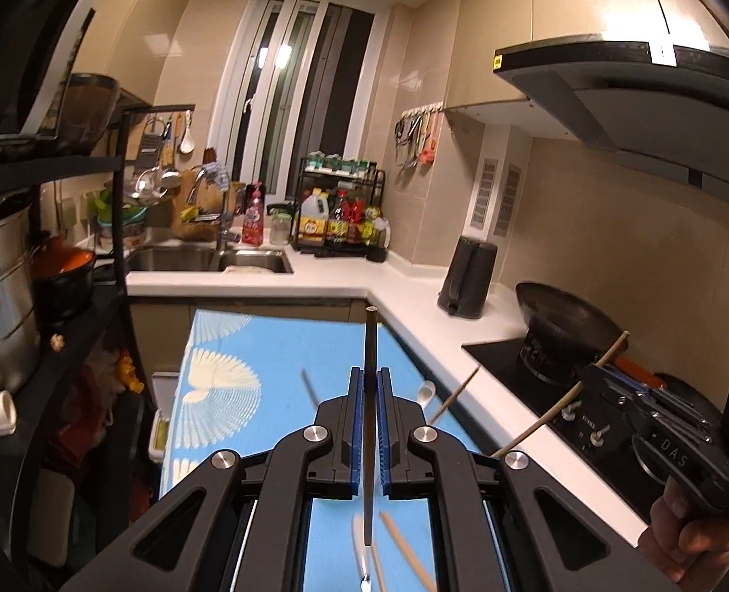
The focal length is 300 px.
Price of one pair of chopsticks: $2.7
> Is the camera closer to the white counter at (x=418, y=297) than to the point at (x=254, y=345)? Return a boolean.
false
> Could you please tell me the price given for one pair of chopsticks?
$2.7
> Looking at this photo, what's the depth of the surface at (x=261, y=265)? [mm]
Depth: 1191 millimetres.
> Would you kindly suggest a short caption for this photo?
A gripper at work in a home kitchen
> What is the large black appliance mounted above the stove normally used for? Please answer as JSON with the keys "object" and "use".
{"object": "range hood", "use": "drawing away smoke, steam and cooking smells"}
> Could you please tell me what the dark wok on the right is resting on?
The black stove
